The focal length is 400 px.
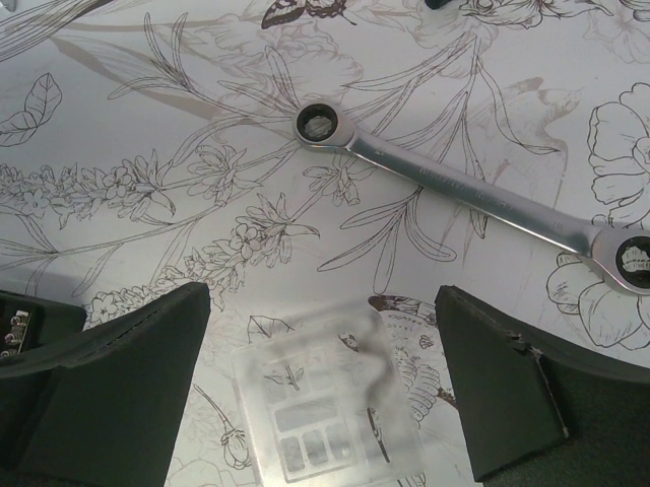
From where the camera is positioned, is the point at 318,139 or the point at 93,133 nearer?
the point at 318,139

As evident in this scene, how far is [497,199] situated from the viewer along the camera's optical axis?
23.3 cm

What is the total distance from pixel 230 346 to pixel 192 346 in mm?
112

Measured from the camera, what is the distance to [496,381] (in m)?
0.099

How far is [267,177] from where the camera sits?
0.846 ft

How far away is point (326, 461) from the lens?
221mm

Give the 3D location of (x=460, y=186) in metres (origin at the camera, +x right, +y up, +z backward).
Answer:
(0.079, 0.035, -0.237)

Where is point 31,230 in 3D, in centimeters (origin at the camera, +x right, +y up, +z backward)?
(-20.3, 1.0, -27.1)

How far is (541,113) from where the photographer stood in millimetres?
245

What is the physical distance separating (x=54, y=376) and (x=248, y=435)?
0.605 feet

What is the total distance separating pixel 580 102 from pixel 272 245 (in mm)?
209

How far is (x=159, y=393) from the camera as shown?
10.7 centimetres

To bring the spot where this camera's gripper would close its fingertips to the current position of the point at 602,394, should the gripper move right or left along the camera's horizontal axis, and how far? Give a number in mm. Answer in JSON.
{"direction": "right", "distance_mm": 48}

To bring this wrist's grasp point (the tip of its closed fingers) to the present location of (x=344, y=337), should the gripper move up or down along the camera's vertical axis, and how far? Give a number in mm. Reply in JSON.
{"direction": "down", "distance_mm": 35}

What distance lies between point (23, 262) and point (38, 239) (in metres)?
0.017

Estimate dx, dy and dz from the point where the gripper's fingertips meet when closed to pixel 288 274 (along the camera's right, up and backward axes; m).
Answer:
(-0.018, 0.000, -0.095)

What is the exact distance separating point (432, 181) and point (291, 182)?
0.285 feet

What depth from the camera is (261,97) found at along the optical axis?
26.9 centimetres

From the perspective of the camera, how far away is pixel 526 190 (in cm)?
23.7

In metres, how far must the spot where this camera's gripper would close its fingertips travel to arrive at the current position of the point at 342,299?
0.090

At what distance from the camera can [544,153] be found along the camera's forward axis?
0.786 feet

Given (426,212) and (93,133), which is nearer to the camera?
(426,212)

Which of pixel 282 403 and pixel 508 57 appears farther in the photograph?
pixel 508 57

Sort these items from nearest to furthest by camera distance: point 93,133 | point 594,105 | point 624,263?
point 624,263, point 594,105, point 93,133

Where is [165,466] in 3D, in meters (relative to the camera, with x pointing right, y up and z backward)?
(-0.046, -0.063, -0.112)

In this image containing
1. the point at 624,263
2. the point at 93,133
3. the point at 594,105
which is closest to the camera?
the point at 624,263

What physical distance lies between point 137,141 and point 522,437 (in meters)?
0.281
